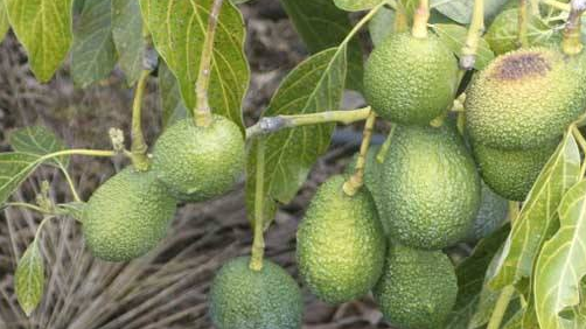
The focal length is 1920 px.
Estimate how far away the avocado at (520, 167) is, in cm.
128.7
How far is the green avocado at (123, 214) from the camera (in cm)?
139.3
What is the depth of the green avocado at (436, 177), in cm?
129.1
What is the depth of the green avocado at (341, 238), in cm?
136.3
